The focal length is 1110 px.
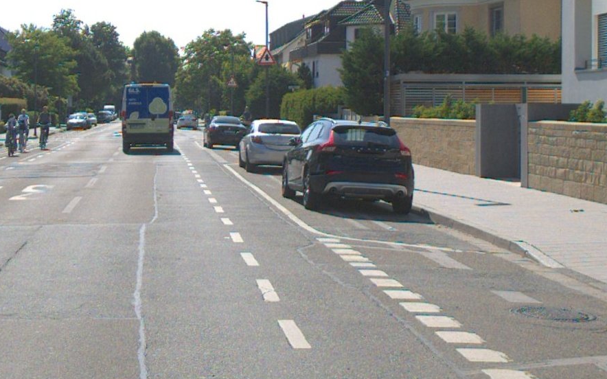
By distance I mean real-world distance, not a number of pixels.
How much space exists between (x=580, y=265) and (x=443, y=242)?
2.12 meters

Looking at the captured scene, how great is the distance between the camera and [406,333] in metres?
8.17

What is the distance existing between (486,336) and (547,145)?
1408 cm

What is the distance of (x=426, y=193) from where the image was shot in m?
21.5

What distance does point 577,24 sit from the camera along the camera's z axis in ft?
105

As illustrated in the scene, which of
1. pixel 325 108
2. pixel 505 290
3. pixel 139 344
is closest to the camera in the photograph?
pixel 139 344

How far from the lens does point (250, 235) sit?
1419 centimetres

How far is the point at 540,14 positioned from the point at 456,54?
12.5m

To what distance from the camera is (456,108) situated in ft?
102

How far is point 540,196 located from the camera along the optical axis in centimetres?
2041

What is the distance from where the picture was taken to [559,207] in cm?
1843

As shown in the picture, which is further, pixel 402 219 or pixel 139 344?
pixel 402 219

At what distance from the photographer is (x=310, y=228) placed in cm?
1519

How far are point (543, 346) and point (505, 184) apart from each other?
52.1 ft

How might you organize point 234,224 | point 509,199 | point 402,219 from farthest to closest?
point 509,199, point 402,219, point 234,224

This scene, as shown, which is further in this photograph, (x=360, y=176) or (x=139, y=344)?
(x=360, y=176)

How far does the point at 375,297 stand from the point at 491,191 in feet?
40.4

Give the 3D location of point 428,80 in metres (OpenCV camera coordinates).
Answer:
(4.19, -3.51, 37.85)

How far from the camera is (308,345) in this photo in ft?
24.8

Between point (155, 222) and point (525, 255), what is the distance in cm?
516

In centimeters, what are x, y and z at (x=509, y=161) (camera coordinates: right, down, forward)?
(468, -63, 2602)

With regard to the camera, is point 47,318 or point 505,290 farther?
point 505,290

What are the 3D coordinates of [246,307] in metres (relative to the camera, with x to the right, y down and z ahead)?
(-0.46, 0.90, 9.00)
